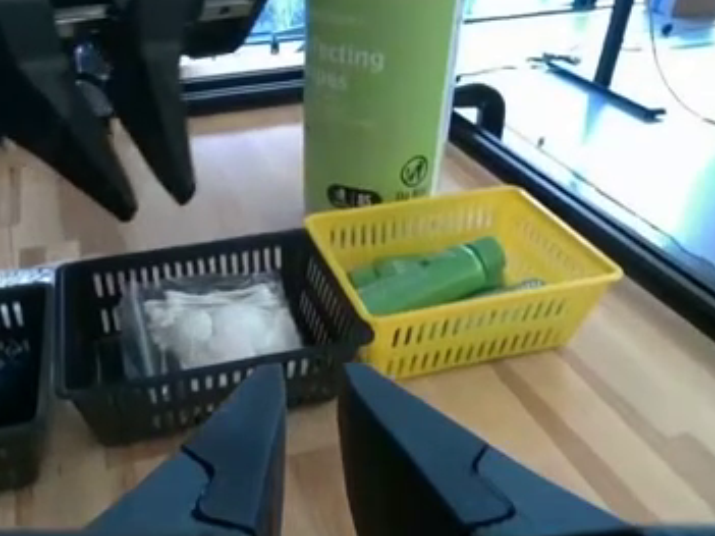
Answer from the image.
**Question:** Please compare the spot at pixel (343, 35) and the spot at pixel (683, 486) and say which is nearer to the camera.
**Answer:** The spot at pixel (683, 486) is nearer.

**Question:** What's the depth of the spot at pixel (133, 223) in this frame? Roughly is fine.
**Answer:** 51 cm, roughly.

**Question:** How far does the spot at pixel (640, 98) lie from the point of view of this shot? Roughly is fine.
**Answer:** About 337 cm.

**Question:** Find the distance between the spot at pixel (324, 29) and the camera. Roughly is fine.
**Answer:** Maybe 43 cm.

**Question:** How far off is the spot at pixel (359, 357) from whoever took this picture? Roughly is fine.
**Answer:** The depth is 37 cm.

**Question:** what is distance of the spot at pixel (630, 180) to the camera
Roughly is fine.
**Answer:** Estimated at 267 cm.

**Question:** Can you estimate how far the spot at pixel (640, 98) is from the spot at pixel (630, 180)? Roughly is fine.
**Answer:** Estimated: 90 cm.

